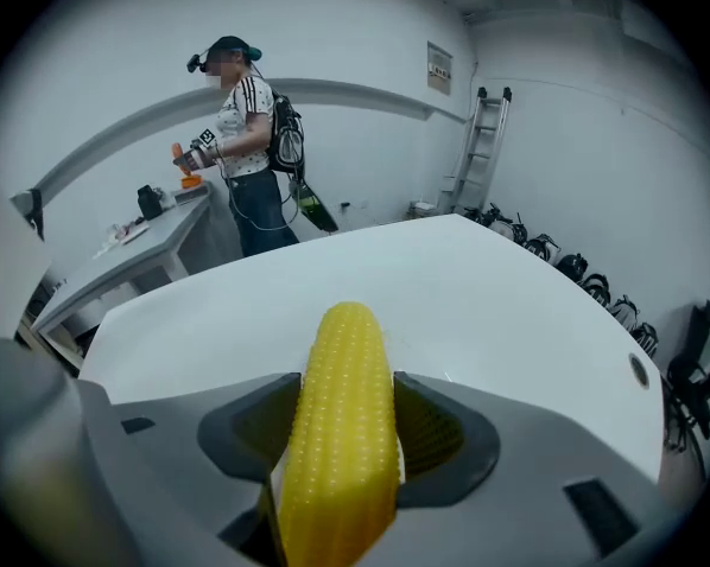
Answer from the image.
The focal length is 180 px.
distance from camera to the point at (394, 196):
74.2 in
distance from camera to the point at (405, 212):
82.5 in
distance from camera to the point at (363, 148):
55.8 in
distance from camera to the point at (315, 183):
55.9 in
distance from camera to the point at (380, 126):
52.8 in
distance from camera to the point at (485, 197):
74.3 in
